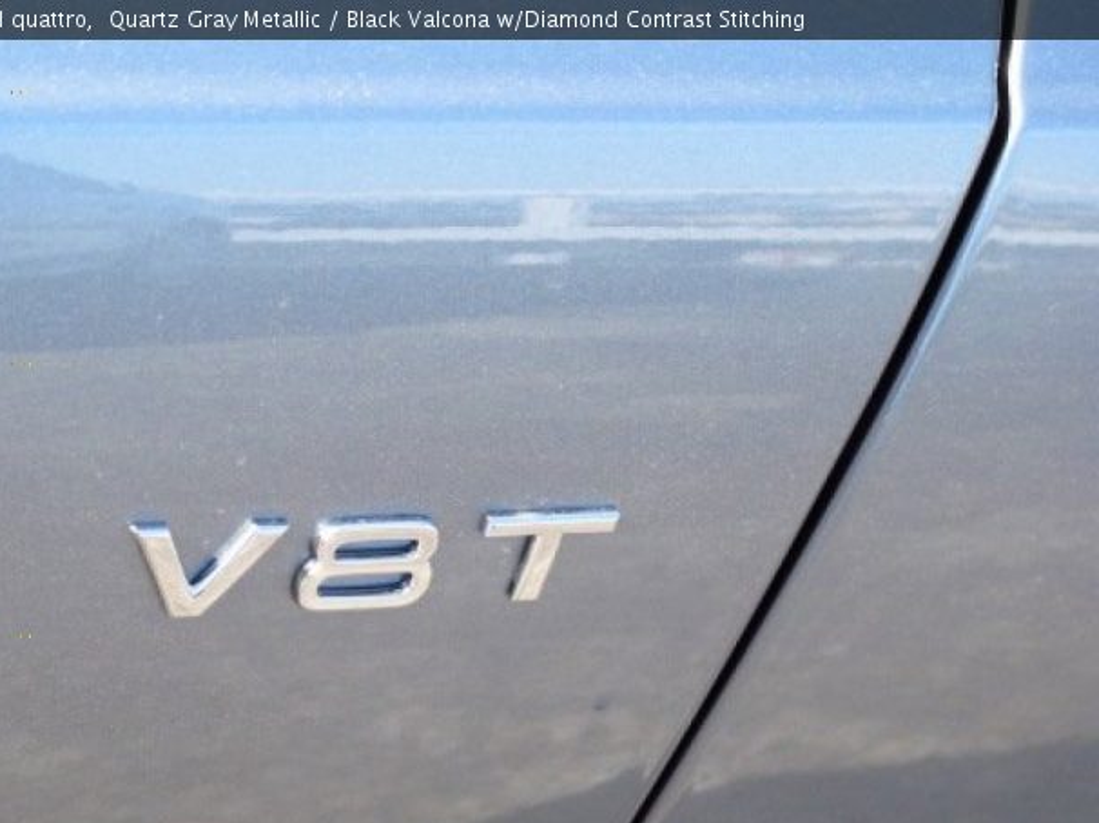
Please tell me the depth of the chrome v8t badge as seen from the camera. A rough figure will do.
654 mm
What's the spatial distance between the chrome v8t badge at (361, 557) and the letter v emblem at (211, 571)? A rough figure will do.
36 mm
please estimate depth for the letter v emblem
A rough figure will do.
647 mm
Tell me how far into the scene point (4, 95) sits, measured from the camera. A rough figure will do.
623 mm
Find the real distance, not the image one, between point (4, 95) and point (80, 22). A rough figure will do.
24 mm
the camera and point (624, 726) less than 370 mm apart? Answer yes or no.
no
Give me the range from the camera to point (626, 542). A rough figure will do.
667 mm
